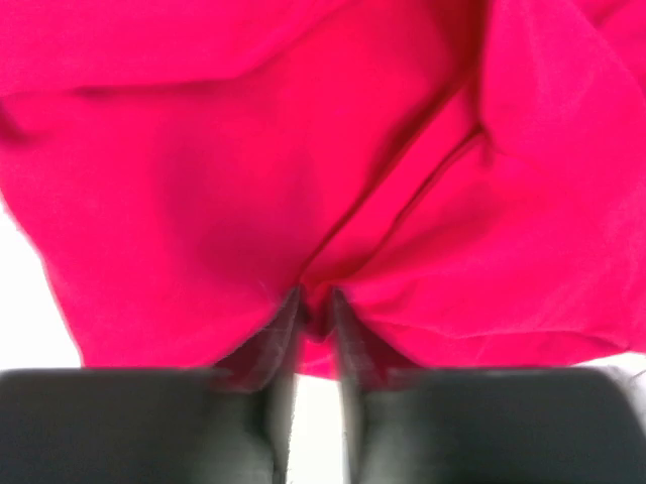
### Which has the larger depth value, the spot at (26, 84) or the spot at (209, 313)?
A: the spot at (26, 84)
B: the spot at (209, 313)
B: the spot at (209, 313)

### Let me know the depth of the spot at (32, 51).
A: 10.6 centimetres
B: 4.9 centimetres
C: 23.3 centimetres
D: 51.0 centimetres
A: 10.6 centimetres

### Is the spot at (530, 202) out past 20 centimetres from the camera?
A: No
B: Yes
A: No

### In three-dimensional space, how far apart are the spot at (32, 172) and the spot at (26, 84)?
2.6 centimetres

### how far away is the spot at (530, 202) from the spot at (32, 51)
A: 16.8 centimetres
B: 9.1 centimetres
A: 16.8 centimetres

